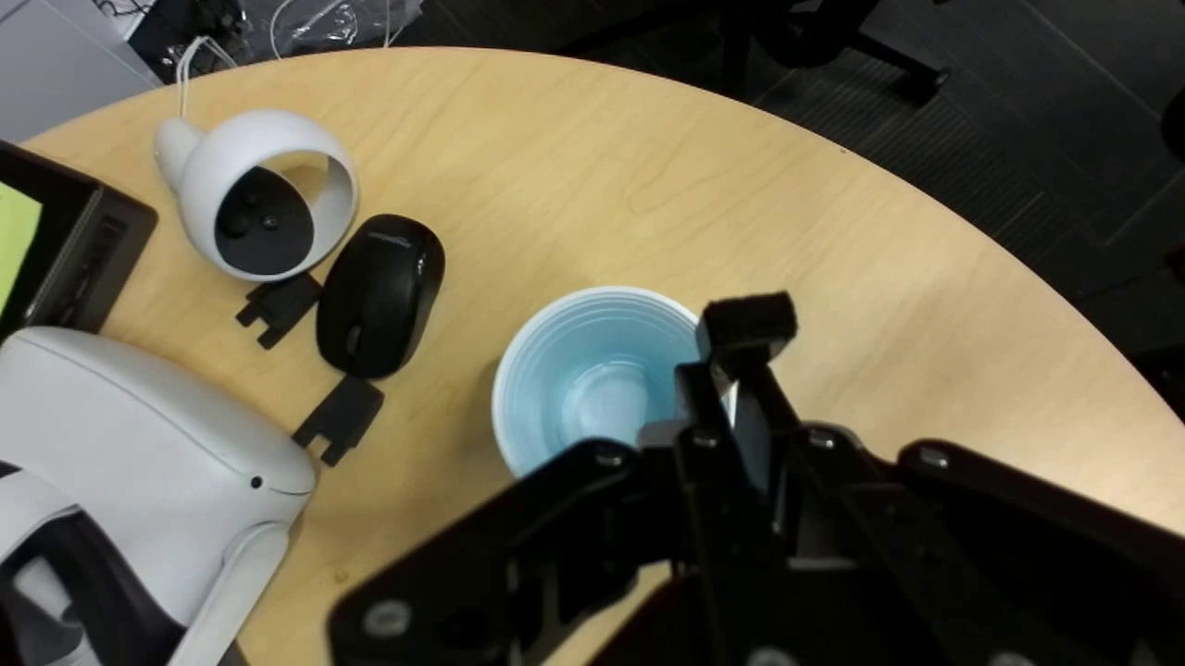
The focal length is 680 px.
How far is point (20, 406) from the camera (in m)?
0.316
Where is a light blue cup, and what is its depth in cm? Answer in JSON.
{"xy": [594, 354], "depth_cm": 36.1}
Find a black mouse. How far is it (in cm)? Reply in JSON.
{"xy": [384, 278], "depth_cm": 37.7}
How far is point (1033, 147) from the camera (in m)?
1.158
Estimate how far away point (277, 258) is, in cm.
39.0
